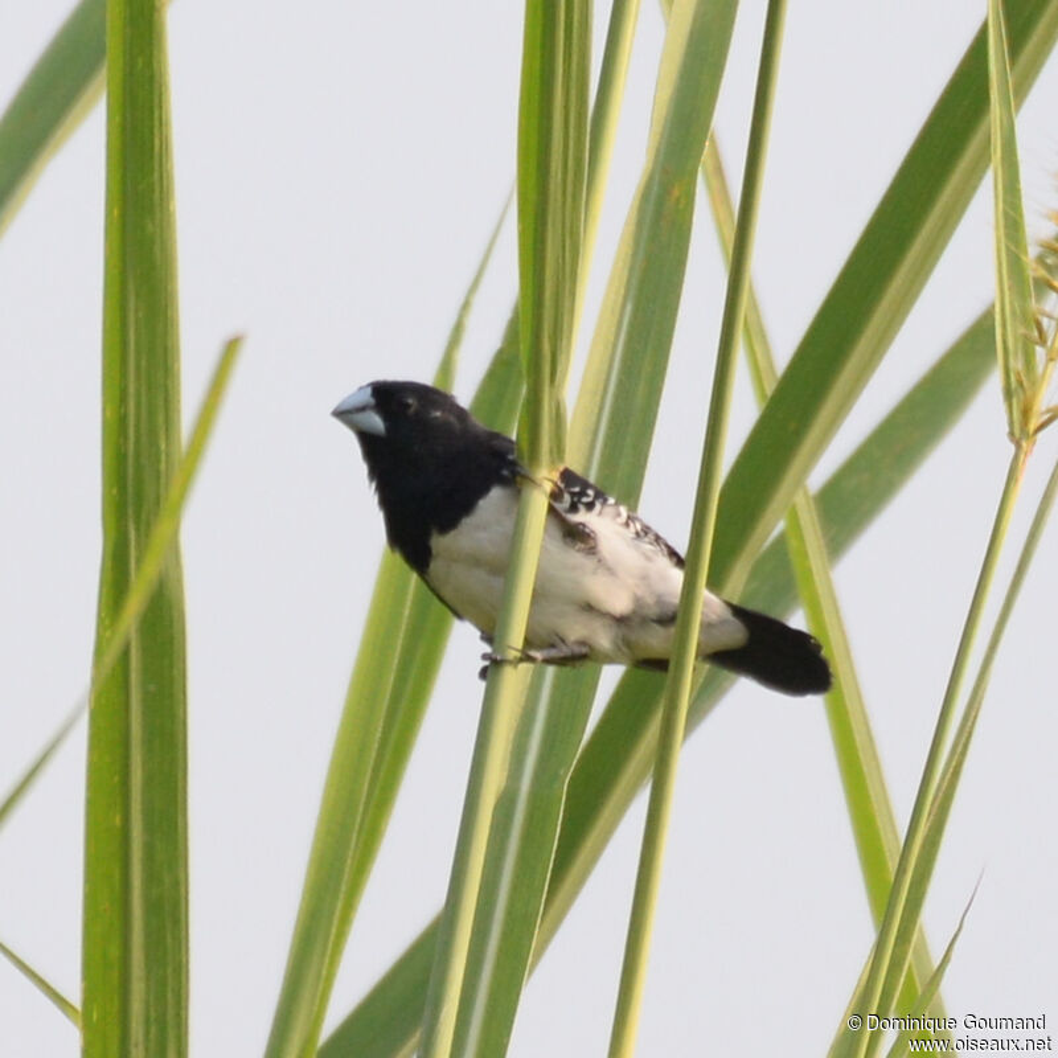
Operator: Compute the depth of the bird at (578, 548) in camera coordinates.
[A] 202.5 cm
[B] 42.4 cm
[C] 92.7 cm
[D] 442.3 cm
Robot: B
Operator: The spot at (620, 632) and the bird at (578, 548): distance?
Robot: 1.8 cm
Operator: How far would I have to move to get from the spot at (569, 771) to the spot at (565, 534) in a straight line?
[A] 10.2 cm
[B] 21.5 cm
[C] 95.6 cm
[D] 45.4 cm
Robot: A
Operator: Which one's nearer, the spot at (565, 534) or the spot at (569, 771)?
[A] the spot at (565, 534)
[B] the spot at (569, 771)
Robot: B
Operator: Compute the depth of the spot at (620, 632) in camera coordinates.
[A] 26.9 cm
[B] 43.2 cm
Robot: B
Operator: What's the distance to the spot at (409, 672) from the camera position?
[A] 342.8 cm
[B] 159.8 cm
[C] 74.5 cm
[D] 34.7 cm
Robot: D
